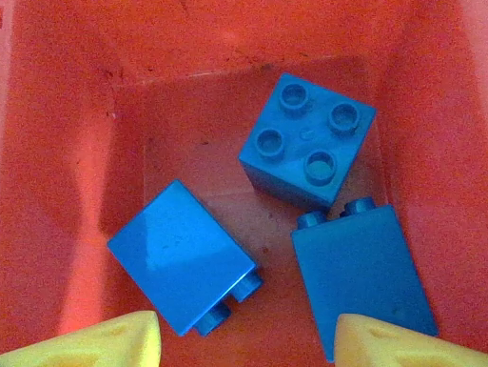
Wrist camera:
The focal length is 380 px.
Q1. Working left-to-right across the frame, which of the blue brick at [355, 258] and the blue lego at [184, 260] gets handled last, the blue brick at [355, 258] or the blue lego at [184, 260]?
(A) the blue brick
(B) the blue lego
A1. A

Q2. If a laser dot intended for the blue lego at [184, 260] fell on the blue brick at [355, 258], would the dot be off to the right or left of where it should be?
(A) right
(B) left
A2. A

